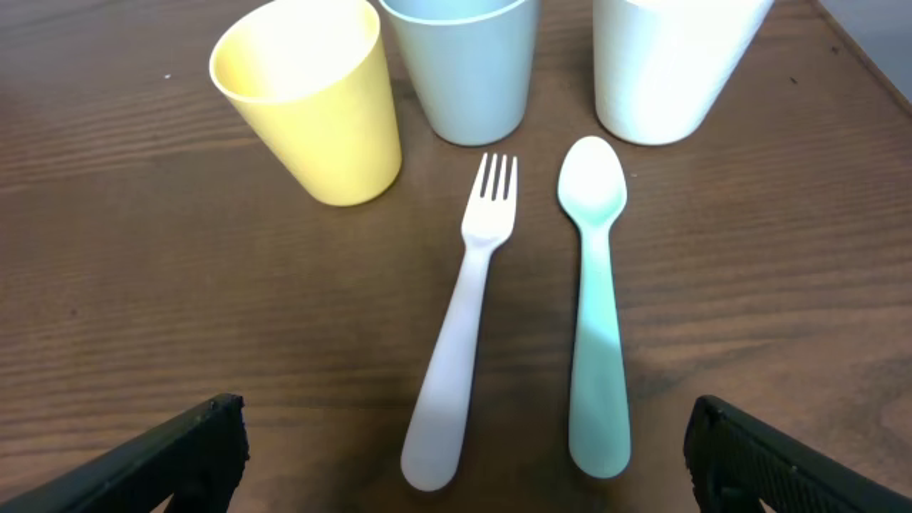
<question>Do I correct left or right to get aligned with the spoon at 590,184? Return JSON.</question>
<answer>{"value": "right"}</answer>
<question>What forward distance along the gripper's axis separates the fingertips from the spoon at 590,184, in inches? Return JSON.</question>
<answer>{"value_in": 6.2}</answer>
